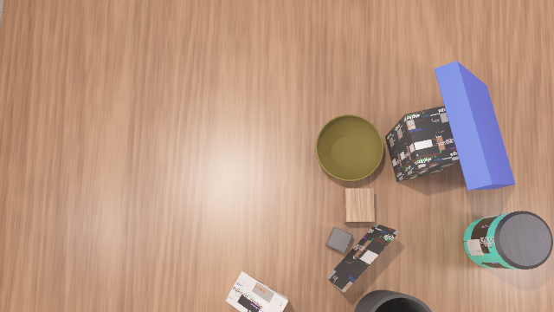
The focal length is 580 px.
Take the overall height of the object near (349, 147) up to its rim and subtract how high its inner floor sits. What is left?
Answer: about 34 mm
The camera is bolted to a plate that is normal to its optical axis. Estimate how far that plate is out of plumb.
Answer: about 80 deg
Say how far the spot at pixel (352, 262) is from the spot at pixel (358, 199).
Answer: about 80 mm
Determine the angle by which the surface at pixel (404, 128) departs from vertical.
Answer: about 1 deg
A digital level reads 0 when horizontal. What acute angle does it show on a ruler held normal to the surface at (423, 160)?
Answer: about 89 deg
